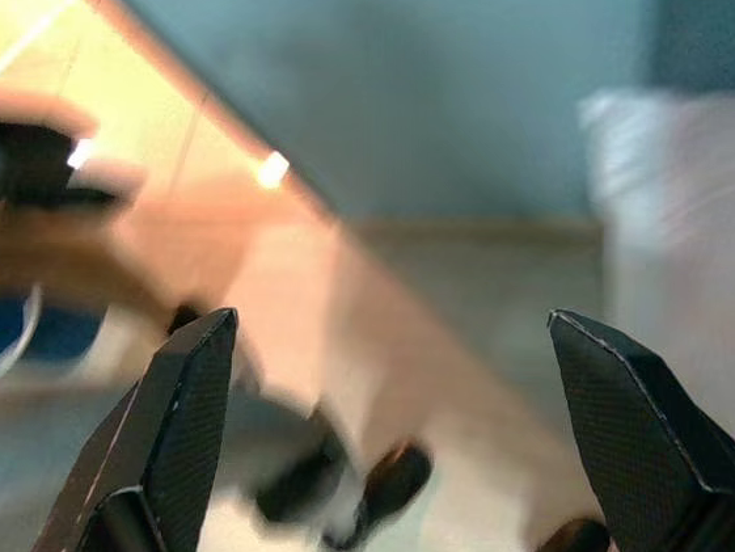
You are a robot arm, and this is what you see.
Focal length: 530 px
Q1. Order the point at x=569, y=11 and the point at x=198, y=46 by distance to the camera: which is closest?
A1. point at x=569, y=11

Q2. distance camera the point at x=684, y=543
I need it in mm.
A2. 75

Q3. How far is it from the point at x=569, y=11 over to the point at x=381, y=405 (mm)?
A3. 559

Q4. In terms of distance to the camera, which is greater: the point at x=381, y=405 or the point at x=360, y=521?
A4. point at x=381, y=405

